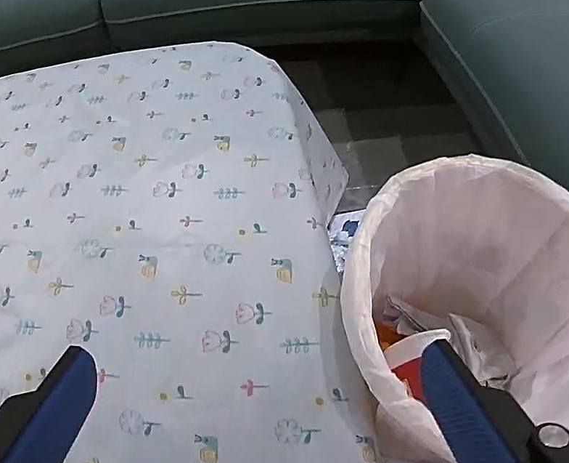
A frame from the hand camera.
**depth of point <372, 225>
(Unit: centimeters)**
about 30.4 cm

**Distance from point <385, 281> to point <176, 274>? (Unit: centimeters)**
about 21.8 cm

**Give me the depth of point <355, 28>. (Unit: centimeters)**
about 91.1 cm

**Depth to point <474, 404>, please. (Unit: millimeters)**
about 87 mm

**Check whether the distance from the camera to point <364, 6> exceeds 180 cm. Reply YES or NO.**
NO

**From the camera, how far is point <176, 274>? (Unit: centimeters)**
about 31.2 cm

